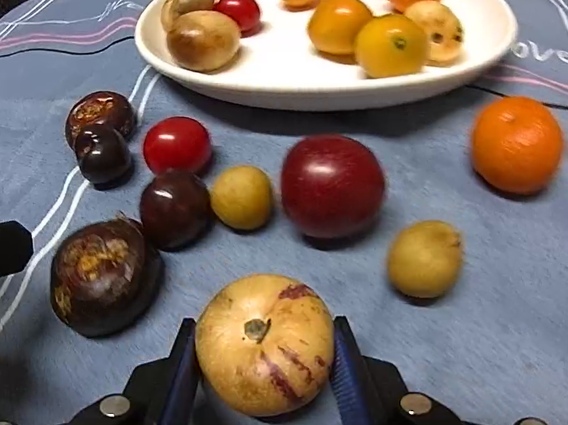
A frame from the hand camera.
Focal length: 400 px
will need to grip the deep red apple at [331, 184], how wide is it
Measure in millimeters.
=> I'd put it at 36 mm.
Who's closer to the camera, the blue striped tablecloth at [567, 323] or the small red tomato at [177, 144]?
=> The closer one is the blue striped tablecloth.
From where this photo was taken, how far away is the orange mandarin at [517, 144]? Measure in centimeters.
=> Around 13.8 cm.
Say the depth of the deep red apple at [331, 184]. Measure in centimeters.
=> Close to 13.0 cm.
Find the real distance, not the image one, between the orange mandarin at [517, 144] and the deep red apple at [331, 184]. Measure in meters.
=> It's about 0.082 m.
